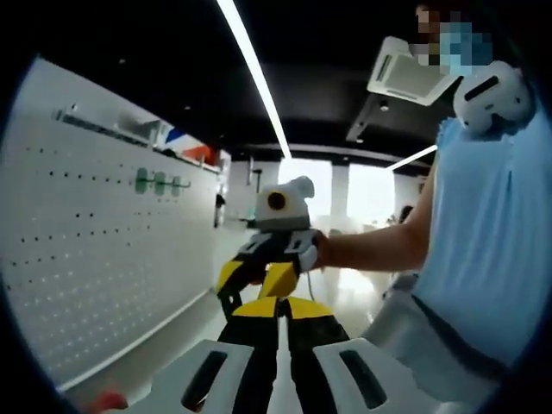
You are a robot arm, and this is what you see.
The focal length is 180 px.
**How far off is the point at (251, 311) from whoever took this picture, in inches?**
3.3 inches

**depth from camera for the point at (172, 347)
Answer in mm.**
239 millimetres

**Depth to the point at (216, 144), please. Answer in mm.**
4467 millimetres

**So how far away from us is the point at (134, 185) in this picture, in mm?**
238 millimetres

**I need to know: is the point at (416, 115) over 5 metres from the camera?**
nope

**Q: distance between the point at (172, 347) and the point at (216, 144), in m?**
4.926 metres

